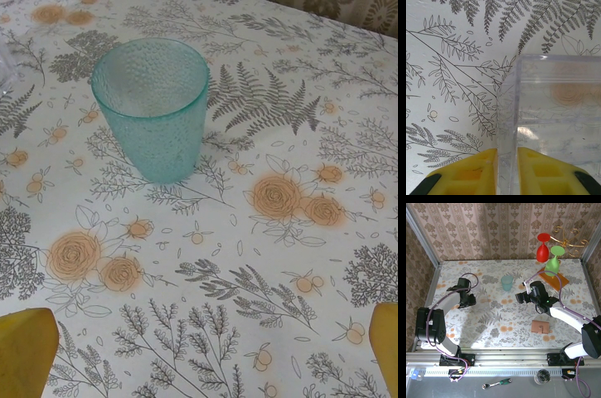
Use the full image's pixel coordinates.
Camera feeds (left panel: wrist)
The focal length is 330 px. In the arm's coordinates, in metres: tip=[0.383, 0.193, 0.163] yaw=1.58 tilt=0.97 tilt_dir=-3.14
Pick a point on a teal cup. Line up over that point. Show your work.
Teal cup: pixel (154, 104)
Going straight down, the gripper lands at: (211, 361)
Offset right in the picture ≈ -0.043 m
Offset up in the picture ≈ 0.179 m
Picture right, in the arm's axes = (cos(yaw), sin(yaw)) = (cos(1.58), sin(1.58)) = (-0.009, 1.000)
Picture up, in the arm's axes = (-sin(yaw), cos(yaw)) = (-1.000, -0.009)
Move = offset right * picture right + offset up * picture up = -0.043 * (-0.009, 1.000) + 0.179 * (-1.000, -0.009) = (-0.179, -0.045) m
Goal = tip + move = (0.383, 0.193) + (-0.179, -0.045) = (0.204, 0.148) m
Length of the move = sqrt((-0.179)^2 + (-0.045)^2) = 0.185 m
Lined up to begin with (within 0.02 m)? 0.185 >= 0.02, so no
